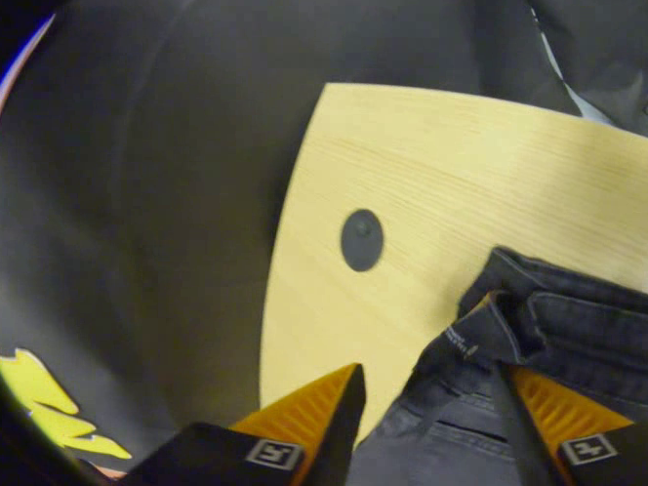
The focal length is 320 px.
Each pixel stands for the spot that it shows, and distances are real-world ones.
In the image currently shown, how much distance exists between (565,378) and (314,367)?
0.276 metres

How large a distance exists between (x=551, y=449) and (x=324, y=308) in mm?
271

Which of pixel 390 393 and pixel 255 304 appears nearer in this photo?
pixel 390 393

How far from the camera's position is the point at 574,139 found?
124 mm

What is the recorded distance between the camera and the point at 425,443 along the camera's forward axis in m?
0.204

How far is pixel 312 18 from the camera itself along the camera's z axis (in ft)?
0.827

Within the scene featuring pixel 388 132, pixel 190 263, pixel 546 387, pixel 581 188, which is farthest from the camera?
pixel 190 263

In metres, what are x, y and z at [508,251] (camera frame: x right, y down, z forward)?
(0.106, 0.006, 0.160)

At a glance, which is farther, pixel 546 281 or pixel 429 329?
pixel 429 329

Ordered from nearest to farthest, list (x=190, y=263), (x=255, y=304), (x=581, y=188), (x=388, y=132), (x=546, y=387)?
(x=546, y=387)
(x=581, y=188)
(x=388, y=132)
(x=190, y=263)
(x=255, y=304)

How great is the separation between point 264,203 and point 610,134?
1.103ft

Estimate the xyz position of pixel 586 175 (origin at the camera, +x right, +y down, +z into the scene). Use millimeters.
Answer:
(135, -43, 121)

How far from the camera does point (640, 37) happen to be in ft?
0.775

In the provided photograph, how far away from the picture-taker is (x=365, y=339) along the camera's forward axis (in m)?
0.270

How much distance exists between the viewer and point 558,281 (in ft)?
0.434

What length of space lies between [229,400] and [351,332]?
1.049 feet

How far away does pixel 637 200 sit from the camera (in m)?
0.097

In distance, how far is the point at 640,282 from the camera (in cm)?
9.6

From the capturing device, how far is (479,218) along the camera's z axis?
178 millimetres

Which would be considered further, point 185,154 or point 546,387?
point 185,154

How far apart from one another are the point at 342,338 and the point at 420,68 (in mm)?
357

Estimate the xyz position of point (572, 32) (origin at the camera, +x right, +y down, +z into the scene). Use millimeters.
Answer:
(406, -460, 318)

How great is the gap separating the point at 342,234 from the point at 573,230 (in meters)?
0.197
